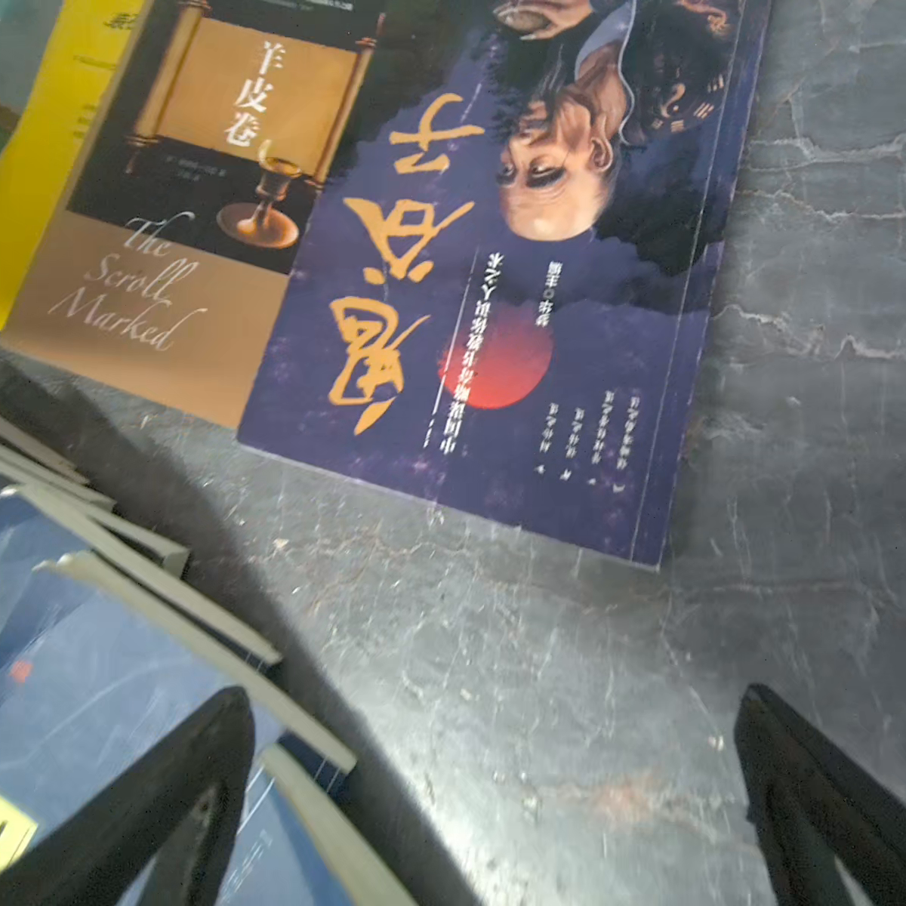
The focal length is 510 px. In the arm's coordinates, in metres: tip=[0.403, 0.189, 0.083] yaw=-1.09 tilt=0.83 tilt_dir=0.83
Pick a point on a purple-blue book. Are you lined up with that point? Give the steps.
Purple-blue book: at (490, 352)
Spot straight below the gripper: (576, 680)
Error right in the picture ≈ -0.022 m
Error up in the picture ≈ 0.097 m
Picture right, in the arm's axes = (cos(yaw), sin(yaw)) = (cos(-1.09), sin(-1.09)) = (0.462, -0.887)
Picture up, in the arm's axes = (-sin(yaw), cos(yaw)) = (0.887, 0.462)
Move = error right * picture right + error up * picture up = -0.022 * (0.462, -0.887) + 0.097 * (0.887, 0.462) = (0.076, 0.064) m
New position = tip + move = (0.403, 0.189) + (0.076, 0.064) = (0.479, 0.253) m
Length of the move = sqrt(0.076^2 + 0.064^2) = 0.099 m
Lined up (within 0.02 m)? 0.099 >= 0.02, so no
